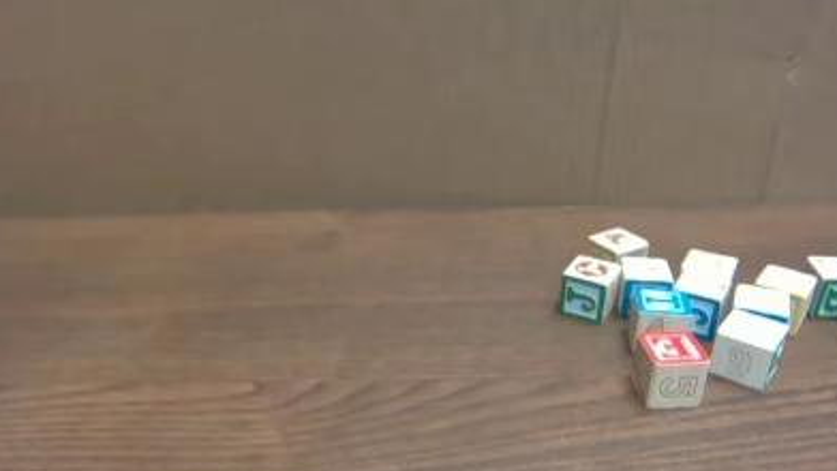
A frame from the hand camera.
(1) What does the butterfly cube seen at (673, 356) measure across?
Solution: 0.036 m
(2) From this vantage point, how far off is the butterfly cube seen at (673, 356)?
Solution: 0.356 m
